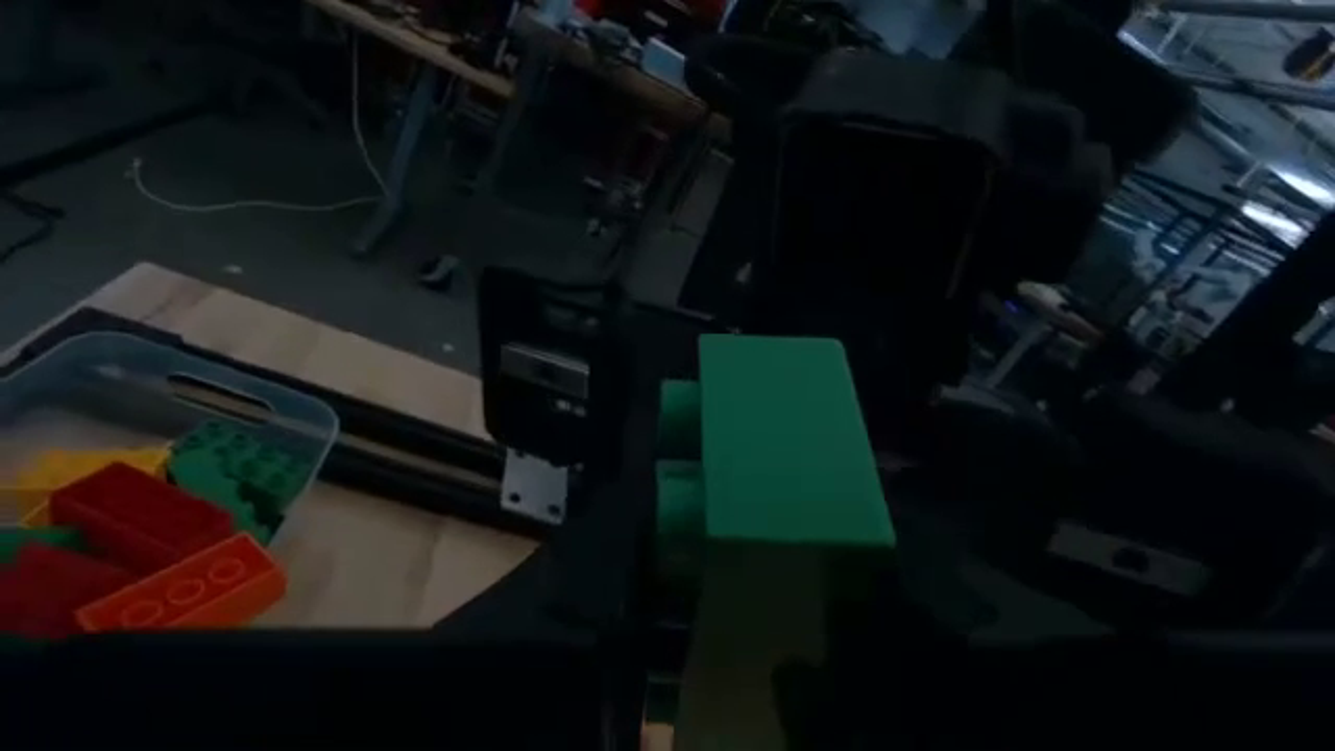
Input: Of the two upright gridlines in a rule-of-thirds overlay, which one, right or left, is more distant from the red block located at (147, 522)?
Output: right
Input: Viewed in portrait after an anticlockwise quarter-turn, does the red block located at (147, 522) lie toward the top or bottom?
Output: bottom
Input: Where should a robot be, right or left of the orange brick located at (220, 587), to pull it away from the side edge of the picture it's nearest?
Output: right
